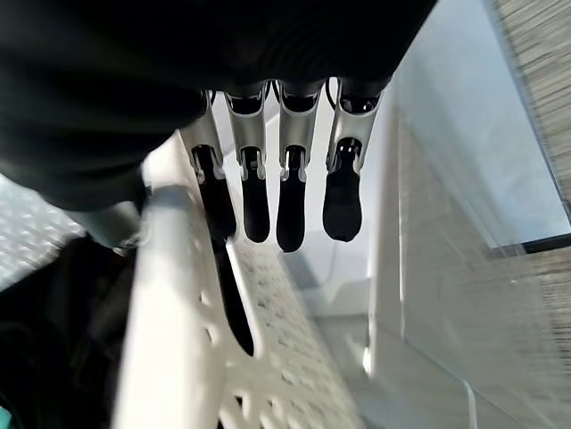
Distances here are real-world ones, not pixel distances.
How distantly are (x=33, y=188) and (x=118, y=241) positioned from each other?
3.3cm

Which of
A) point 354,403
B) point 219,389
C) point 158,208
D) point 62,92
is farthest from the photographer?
point 354,403

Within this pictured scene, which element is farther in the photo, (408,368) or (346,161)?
(408,368)

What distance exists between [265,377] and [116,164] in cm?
8.6

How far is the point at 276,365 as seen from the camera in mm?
113

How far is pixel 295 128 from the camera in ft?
0.40

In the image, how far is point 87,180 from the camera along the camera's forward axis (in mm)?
71

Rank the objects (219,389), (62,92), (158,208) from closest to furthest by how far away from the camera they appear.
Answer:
(62,92), (219,389), (158,208)

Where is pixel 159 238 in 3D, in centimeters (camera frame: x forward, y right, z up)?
(10.2, -4.0, -0.4)

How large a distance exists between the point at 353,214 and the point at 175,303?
0.08 m

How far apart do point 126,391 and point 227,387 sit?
0.03 metres

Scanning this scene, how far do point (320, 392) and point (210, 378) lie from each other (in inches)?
2.57

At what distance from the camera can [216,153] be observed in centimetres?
10.9

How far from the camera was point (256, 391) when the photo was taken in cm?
9.5

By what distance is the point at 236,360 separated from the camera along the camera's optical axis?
0.10 metres

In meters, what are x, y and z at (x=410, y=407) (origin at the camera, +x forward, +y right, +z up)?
(0.183, 0.091, -0.117)

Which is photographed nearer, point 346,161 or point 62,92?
point 62,92

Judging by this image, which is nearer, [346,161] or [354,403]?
[346,161]

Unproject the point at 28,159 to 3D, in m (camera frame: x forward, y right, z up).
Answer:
(0.065, -0.056, 0.015)

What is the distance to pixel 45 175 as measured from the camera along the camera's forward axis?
70mm

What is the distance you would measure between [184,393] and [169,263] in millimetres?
40

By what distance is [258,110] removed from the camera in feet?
0.34

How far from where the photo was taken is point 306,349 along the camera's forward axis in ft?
0.46
